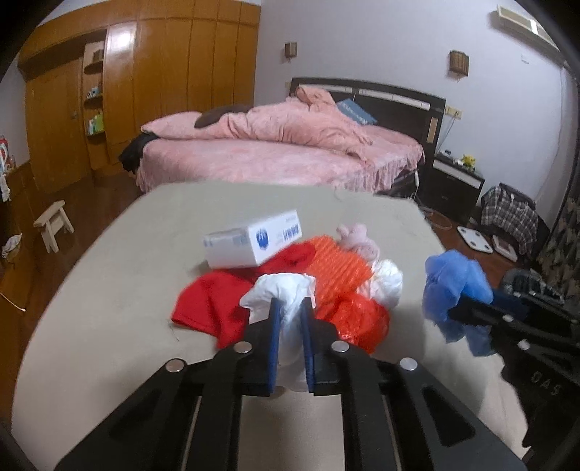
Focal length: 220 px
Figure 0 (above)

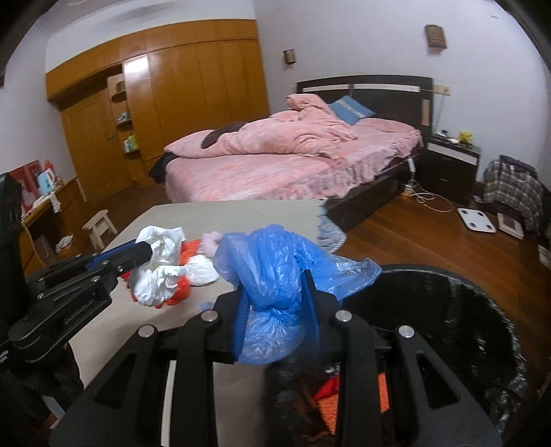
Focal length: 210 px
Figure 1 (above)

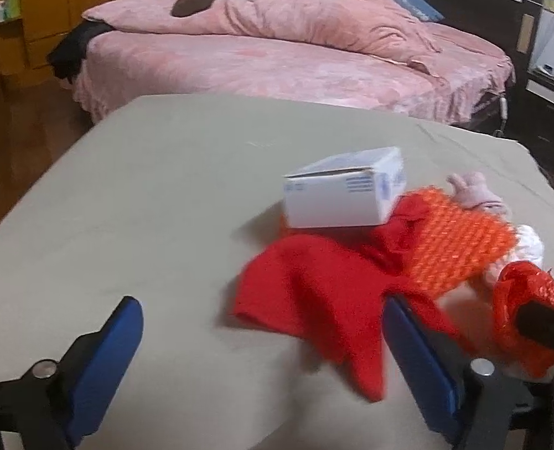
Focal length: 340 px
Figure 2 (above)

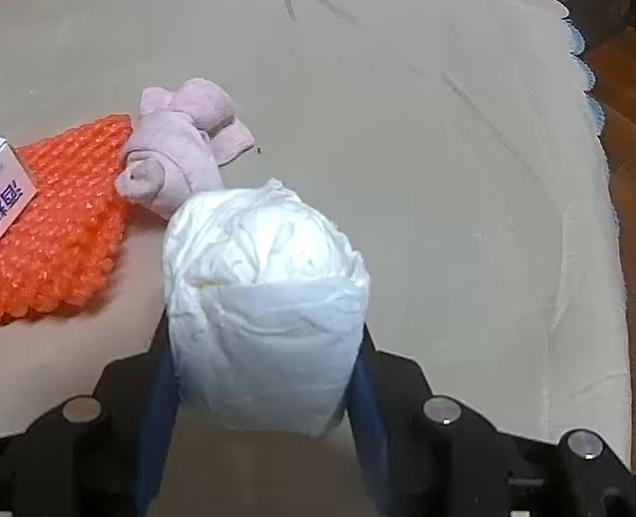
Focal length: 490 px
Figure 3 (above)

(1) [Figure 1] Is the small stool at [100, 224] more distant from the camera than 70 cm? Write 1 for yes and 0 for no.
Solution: 1
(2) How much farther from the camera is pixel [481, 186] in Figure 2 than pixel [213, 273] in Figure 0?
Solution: 4.9 cm.
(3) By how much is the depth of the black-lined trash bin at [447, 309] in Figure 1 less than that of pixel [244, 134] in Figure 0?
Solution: 78.1 cm.
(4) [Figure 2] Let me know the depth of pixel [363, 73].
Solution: 76.7 cm.
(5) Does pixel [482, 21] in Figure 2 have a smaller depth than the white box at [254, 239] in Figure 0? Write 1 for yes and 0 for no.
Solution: 0
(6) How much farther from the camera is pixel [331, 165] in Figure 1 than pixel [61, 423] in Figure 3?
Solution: 89.7 cm.
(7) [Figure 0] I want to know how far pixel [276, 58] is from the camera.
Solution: 235.7 cm.
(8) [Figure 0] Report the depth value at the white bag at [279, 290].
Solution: 12.7 cm.
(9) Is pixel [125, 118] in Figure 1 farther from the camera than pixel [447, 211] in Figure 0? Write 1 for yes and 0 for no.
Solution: 1
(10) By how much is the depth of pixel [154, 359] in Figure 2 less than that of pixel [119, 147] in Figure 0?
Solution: 179.7 cm.
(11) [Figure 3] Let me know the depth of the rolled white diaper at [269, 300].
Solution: 9.3 cm.
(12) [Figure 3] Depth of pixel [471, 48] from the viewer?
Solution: 25.4 cm.
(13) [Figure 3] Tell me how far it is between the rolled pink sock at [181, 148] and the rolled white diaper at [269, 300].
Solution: 9.7 cm.
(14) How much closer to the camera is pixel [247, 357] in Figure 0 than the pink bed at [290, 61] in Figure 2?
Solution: 70.0 cm.
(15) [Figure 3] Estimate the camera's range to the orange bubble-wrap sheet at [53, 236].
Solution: 16.2 cm.
